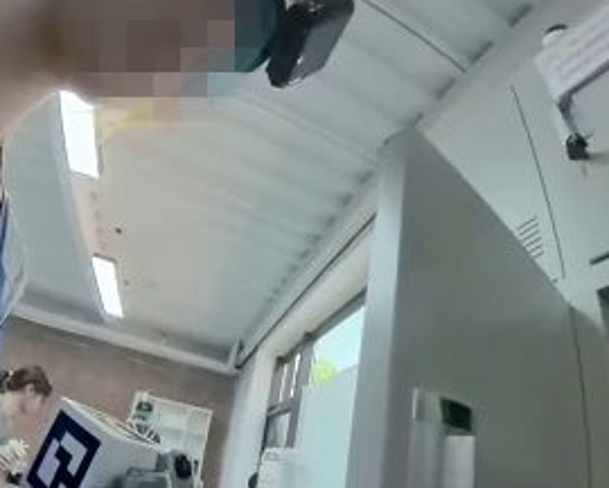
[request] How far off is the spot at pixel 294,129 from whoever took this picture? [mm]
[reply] 2069 millimeters
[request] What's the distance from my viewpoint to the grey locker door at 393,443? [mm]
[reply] 93 millimeters
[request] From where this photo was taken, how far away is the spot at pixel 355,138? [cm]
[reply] 202.4 centimeters
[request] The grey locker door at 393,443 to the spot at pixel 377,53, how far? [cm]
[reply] 185.3 centimeters
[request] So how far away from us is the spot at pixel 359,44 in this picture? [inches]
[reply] 63.5 inches
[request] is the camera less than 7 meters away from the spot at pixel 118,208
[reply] yes
